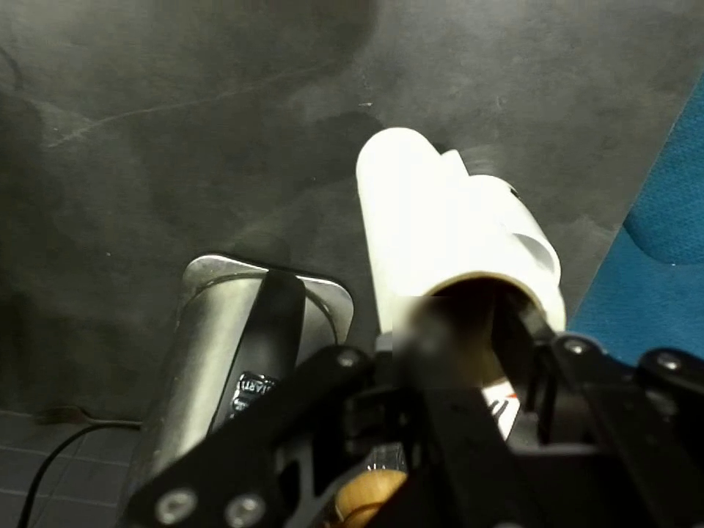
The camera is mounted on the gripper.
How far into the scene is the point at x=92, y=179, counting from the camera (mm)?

475

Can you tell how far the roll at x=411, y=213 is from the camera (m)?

0.185

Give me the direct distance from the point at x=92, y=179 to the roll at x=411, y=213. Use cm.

38.3

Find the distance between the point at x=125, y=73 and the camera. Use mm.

429

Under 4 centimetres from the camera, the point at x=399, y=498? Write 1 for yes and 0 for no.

0

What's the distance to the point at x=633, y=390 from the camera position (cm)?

10.0

